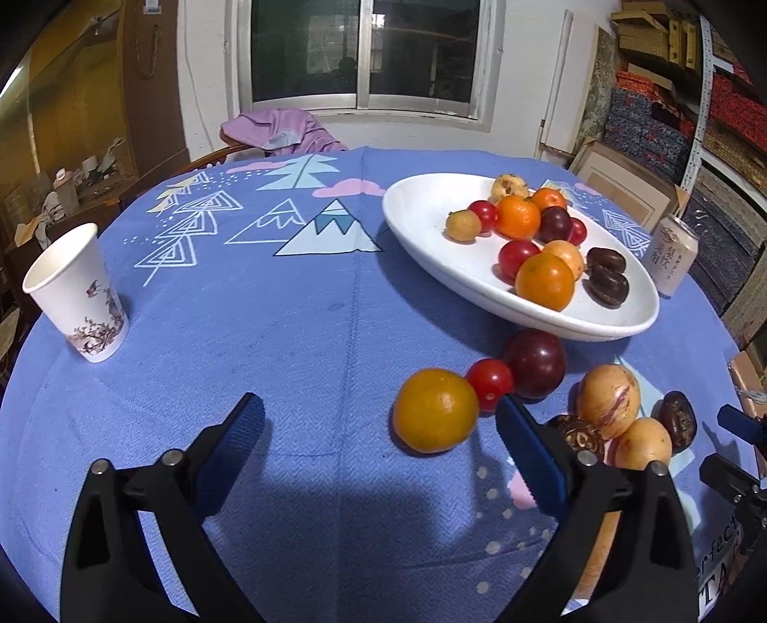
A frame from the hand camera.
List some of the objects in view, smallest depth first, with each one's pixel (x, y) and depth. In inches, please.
- dark brown dried date: [578, 433]; 4.3 in
- red cherry tomato: [491, 379]; 5.1 in
- dark purple plum: [536, 359]; 5.3 in
- dark brown dried date: [610, 288]; 7.0 in
- red cherry tomato: [514, 253]; 7.1 in
- dark brown dried date: [610, 259]; 7.8 in
- blue tablecloth: [285, 282]; 8.2 in
- red cherry tomato: [486, 211]; 9.1 in
- dark purple plum: [556, 222]; 9.1 in
- red cherry tomato: [578, 234]; 9.8 in
- white oval plate: [416, 209]; 10.0 in
- purple cloth: [277, 132]; 31.5 in

